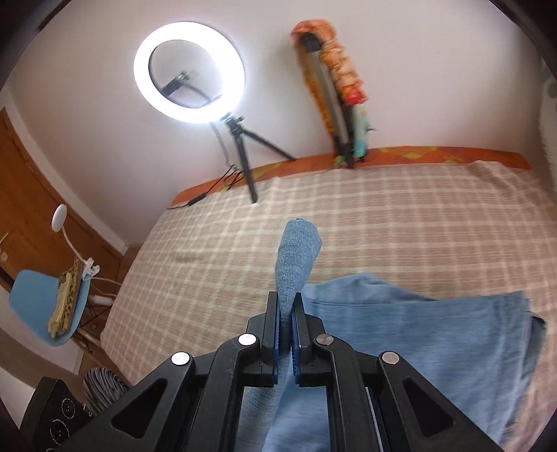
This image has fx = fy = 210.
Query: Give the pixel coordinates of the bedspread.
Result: [400, 209]
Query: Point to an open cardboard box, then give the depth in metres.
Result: Open cardboard box not visible
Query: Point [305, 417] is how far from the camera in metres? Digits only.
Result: 0.170
